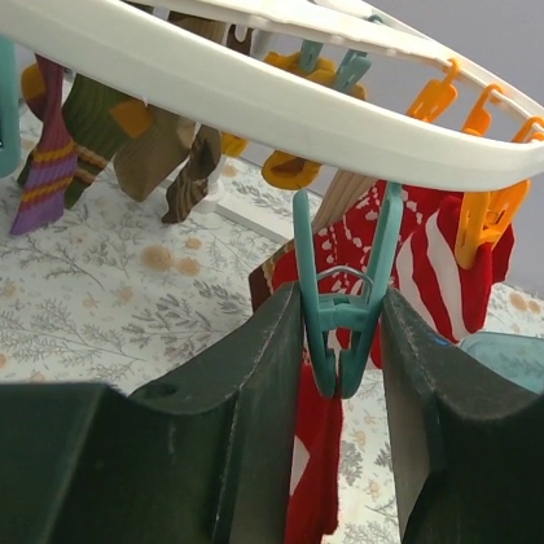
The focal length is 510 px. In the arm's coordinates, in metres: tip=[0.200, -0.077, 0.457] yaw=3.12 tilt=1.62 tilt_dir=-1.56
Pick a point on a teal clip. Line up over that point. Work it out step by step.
Teal clip: at (328, 311)
Where the gripper would land: (341, 299)
Offset right in the image ~ -0.007 m
Offset up in the image ~ -0.009 m
Image right, in the arm's axes = (cos(yaw), sin(yaw)) = (cos(3.12), sin(3.12)) = (-1.000, 0.022)
Image up, in the arm's axes = (-sin(yaw), cos(yaw)) = (-0.022, -1.000)
Move = offset right * image right + offset up * image up = -0.007 * (-1.000, 0.022) + (-0.009) * (-0.022, -1.000) = (0.007, 0.009) m
Goal = tip + move = (0.200, -0.077) + (0.007, 0.009) = (0.207, -0.068) m
Length of the move = sqrt(0.007**2 + 0.009**2) = 0.011 m
Lined up to begin with (within 0.02 m)? 0.011 < 0.02, so yes
